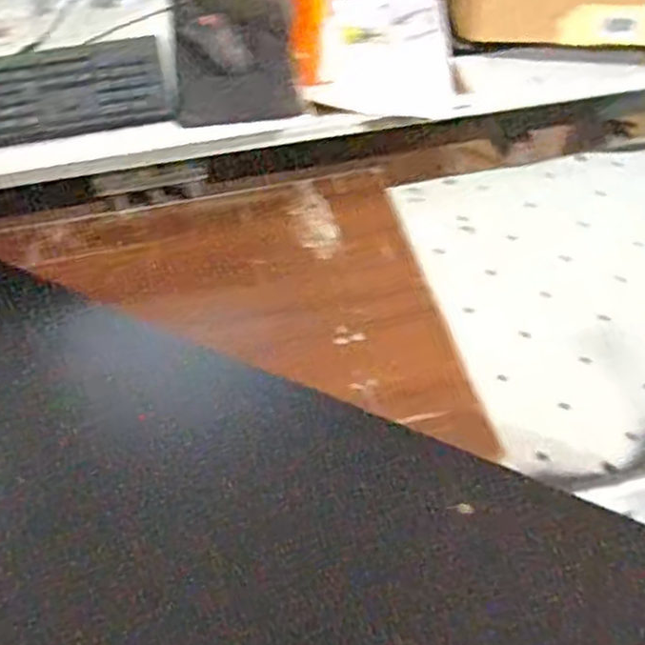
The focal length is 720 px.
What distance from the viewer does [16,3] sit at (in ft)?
3.008

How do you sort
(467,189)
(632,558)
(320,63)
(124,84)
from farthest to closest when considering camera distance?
(467,189) > (320,63) > (124,84) > (632,558)

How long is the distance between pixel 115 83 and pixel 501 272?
51.9 cm

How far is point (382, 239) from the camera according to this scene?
0.940 meters

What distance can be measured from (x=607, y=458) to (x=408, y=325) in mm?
252

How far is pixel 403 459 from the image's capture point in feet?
2.244

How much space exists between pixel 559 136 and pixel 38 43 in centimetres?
97.3

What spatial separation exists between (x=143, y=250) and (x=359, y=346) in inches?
12.02

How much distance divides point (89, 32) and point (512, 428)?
0.716 metres

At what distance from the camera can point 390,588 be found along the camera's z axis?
67.0cm

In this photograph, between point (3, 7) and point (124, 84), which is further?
point (3, 7)

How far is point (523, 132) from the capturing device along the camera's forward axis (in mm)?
1387

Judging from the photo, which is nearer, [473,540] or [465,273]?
[473,540]

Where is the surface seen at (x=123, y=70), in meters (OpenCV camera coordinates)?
(-0.242, -0.303, 0.853)

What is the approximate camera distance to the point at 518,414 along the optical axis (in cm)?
78.7

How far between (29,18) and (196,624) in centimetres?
76.3

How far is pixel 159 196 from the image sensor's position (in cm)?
98.1

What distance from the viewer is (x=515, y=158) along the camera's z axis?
54.55 inches

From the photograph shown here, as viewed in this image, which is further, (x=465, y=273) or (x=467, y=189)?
(x=467, y=189)

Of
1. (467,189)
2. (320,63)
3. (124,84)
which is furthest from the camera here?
(467,189)

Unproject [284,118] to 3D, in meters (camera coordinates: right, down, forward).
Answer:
(-0.048, -0.247, 0.867)

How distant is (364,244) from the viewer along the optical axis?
938 millimetres

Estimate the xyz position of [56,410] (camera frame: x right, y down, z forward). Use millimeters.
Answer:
(-291, 95, 776)
